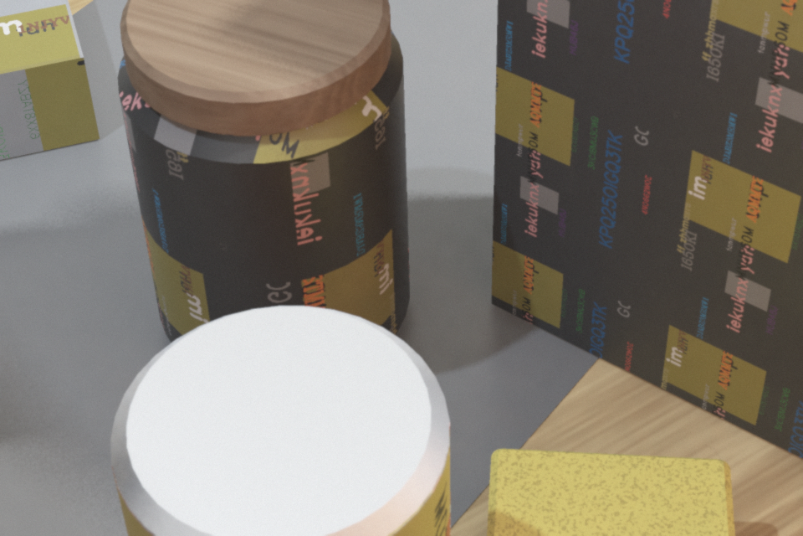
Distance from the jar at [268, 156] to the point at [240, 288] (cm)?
5.1 cm
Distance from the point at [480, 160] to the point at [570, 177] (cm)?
11.1 cm
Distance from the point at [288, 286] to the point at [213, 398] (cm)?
11.0 cm
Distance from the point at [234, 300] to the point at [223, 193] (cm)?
4.2 cm
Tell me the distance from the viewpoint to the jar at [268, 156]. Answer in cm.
44.5 cm
